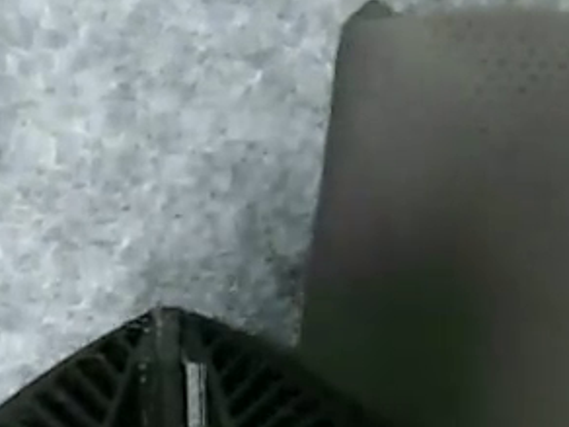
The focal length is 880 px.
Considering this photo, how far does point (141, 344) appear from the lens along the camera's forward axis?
11.5 centimetres

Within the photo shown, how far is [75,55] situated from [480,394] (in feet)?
0.266

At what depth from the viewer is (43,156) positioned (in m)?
0.116

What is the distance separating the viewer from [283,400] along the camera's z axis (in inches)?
4.18

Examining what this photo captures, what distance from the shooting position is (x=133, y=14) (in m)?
0.111

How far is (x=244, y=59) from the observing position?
11.5 cm

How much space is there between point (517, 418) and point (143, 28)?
0.276 ft

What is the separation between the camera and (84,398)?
0.106 metres

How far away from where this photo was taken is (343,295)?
0.449 ft

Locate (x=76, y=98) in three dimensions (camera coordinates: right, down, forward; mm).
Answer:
(-27, -15, 114)

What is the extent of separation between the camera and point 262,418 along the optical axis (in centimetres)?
10.4

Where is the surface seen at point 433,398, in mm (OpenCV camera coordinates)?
(23, 29, 142)

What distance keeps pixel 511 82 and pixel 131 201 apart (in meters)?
0.054

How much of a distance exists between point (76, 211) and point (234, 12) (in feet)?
0.113

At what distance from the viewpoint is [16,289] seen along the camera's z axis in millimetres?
123

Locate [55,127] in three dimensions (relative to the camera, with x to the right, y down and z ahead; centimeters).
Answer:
(-3.0, -1.1, 11.5)
